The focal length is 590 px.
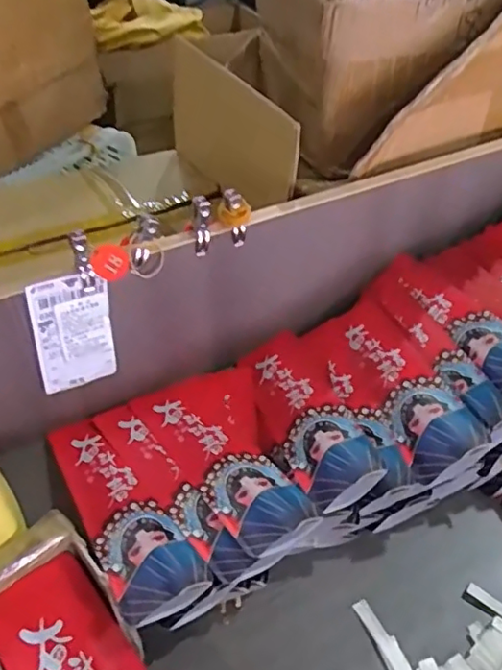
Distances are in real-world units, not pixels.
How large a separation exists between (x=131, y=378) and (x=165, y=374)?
4.5 cm

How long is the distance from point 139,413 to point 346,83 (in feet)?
1.546

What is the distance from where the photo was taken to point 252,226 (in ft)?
2.057

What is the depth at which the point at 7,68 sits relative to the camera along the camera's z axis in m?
0.958

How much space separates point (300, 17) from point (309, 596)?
65.8cm

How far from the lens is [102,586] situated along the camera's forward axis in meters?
0.489

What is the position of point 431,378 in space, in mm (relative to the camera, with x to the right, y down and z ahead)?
(185, 45, 609)

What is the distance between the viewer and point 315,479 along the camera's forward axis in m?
0.547

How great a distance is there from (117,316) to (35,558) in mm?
241

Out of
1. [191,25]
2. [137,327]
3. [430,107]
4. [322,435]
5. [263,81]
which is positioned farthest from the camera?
[191,25]

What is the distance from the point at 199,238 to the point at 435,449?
1.006 feet

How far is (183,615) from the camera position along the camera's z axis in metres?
0.470

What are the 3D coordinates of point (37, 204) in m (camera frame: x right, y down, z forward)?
(-0.313, -0.190, 0.887)

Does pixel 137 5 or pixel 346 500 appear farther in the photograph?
pixel 137 5

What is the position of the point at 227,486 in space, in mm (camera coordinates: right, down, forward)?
(-23, 143, 554)

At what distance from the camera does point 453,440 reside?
0.539m

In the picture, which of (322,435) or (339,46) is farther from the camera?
(339,46)

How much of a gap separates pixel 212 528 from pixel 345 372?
0.804 ft

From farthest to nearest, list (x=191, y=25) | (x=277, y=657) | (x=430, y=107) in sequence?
(x=191, y=25) > (x=430, y=107) > (x=277, y=657)

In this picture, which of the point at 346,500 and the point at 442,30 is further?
the point at 442,30

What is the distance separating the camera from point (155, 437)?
24.95 inches

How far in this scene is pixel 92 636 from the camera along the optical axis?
0.477 metres

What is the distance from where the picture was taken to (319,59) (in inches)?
28.40
